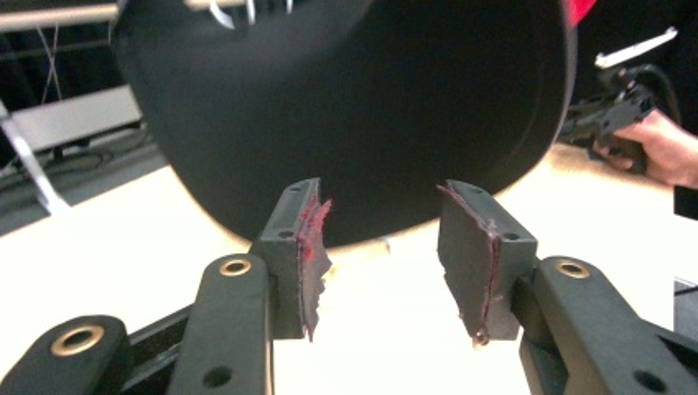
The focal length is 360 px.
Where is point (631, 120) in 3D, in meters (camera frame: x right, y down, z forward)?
(0.359, -0.098, 0.451)

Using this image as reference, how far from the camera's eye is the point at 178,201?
1.496ft

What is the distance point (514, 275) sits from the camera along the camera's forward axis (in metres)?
0.08

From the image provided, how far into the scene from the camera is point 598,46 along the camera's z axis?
43.69 inches

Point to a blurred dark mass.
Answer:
(354, 106)

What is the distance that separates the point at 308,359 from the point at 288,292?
0.23 meters

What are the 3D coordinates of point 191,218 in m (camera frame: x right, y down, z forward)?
(-0.188, 0.024, 0.427)

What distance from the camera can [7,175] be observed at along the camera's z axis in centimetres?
165.9

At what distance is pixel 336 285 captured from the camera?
33.8 cm

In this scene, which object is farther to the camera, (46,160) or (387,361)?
(46,160)

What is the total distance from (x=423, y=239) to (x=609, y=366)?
347 millimetres

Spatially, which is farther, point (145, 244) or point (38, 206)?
point (38, 206)

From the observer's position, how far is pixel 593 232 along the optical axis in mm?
399

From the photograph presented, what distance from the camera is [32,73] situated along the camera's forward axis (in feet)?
4.95

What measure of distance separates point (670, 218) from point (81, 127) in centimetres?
184.9

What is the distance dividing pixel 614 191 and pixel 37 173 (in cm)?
178.4

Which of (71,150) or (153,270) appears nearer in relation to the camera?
(153,270)

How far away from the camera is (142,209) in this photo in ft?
1.45
